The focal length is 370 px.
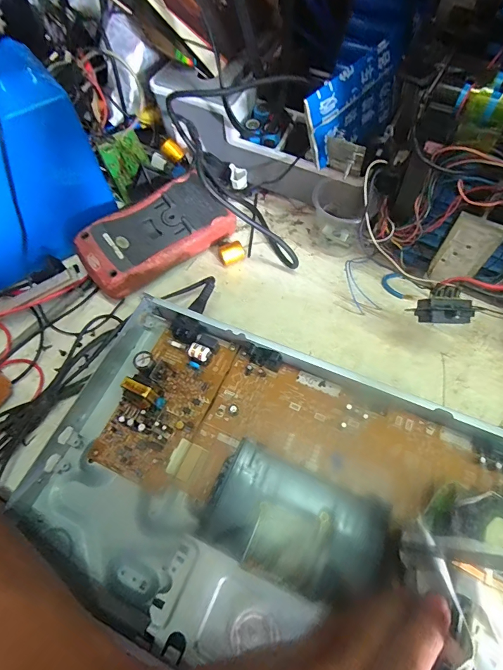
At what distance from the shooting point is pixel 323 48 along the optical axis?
41.4cm

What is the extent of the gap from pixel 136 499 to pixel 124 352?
0.443ft

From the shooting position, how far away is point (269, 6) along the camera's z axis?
1.453 ft

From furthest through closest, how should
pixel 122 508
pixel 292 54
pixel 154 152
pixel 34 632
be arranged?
1. pixel 154 152
2. pixel 292 54
3. pixel 122 508
4. pixel 34 632

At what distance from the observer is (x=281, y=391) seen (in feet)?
1.120

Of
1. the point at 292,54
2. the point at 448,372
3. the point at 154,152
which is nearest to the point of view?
the point at 448,372

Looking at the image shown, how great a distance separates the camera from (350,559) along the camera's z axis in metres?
0.260

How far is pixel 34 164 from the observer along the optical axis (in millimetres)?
346

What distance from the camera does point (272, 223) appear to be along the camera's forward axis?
1.494ft

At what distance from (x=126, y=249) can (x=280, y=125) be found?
0.712ft

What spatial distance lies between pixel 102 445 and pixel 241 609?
0.170 m

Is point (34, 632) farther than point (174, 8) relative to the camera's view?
No

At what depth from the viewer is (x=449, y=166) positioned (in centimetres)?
28.4

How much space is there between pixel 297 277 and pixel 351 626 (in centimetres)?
30.8

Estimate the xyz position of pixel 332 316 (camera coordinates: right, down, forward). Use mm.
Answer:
(86, -19, 393)

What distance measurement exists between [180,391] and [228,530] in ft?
0.411

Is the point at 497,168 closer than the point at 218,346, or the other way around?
the point at 497,168

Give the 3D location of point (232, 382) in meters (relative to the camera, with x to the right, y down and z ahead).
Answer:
(-0.017, 0.045, 0.347)

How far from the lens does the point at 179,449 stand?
1.037ft

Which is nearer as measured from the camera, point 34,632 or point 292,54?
point 34,632

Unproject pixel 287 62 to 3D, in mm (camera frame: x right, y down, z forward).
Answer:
(40, -304, 415)

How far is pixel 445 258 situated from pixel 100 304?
14.27 inches

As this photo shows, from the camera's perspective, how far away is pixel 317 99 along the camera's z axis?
12.70 inches
